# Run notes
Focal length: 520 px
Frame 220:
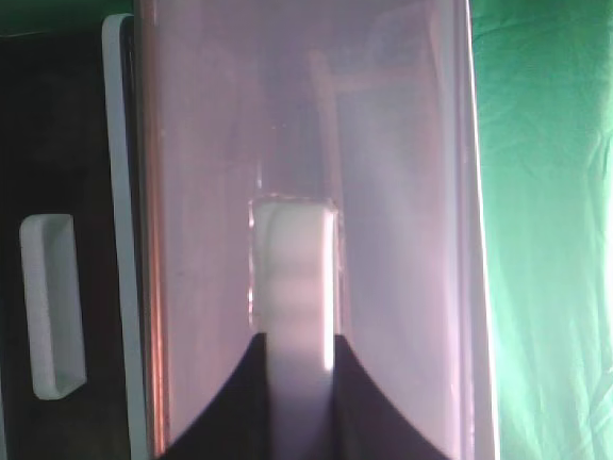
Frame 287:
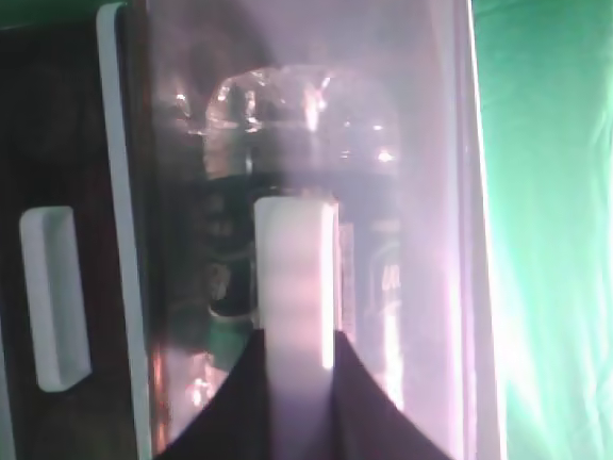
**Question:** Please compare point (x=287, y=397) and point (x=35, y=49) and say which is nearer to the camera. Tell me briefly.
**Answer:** Point (x=287, y=397), I think.

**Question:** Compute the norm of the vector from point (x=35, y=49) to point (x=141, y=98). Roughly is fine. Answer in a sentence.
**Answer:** They're about 8 centimeters apart.

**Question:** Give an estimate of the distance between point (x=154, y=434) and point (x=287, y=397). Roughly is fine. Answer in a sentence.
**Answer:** That's roughly 25 centimeters.

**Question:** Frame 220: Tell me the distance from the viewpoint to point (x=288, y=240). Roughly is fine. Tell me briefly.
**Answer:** Depth: 10 centimeters.

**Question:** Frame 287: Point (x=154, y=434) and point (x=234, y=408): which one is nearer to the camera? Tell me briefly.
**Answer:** Should be point (x=234, y=408).

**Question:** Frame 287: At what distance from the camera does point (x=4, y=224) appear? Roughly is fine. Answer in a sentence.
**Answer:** It's about 32 centimeters away.

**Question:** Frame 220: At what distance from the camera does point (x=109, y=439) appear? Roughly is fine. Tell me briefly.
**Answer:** 32 centimeters from the camera.

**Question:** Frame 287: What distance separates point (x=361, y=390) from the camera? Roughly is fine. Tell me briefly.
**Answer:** 9 centimeters, roughly.

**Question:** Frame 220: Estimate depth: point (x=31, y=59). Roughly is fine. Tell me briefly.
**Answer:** Looks like 32 centimeters.

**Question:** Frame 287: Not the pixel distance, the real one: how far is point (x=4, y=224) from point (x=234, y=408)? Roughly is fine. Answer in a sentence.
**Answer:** I get 30 centimeters.

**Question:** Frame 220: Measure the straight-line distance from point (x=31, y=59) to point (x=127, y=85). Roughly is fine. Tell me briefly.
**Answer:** Roughly 6 centimeters.

